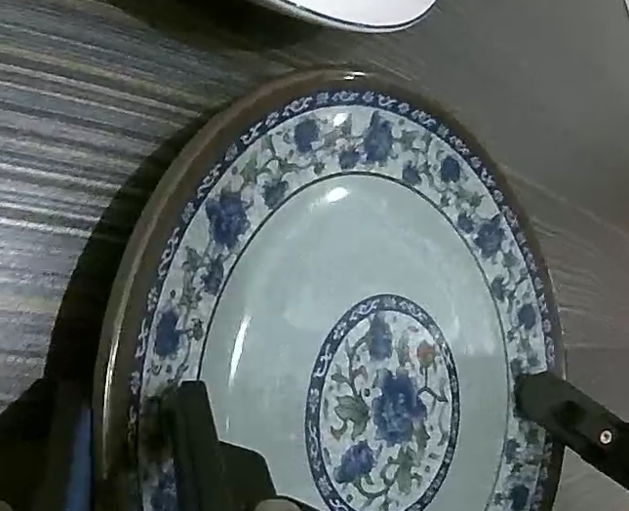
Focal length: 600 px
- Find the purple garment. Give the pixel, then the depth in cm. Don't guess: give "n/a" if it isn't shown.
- n/a
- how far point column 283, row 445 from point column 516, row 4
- ~28.5 centimeters
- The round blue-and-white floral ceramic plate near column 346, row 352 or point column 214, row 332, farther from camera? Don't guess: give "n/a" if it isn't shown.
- It would be the round blue-and-white floral ceramic plate near column 346, row 352.
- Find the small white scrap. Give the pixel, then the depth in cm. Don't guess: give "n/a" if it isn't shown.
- n/a
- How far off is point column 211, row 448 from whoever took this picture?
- Its depth is about 9.9 centimeters.
